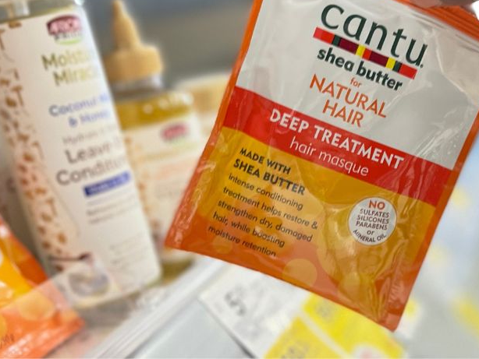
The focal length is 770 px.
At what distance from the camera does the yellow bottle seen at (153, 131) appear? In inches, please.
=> 17.6 inches
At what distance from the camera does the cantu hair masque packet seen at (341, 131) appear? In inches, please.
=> 12.8 inches
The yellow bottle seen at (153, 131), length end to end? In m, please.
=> 0.160 meters
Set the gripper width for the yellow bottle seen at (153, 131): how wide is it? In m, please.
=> 0.044 meters
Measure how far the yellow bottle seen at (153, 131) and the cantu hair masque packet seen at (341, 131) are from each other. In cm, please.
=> 15.9 centimeters
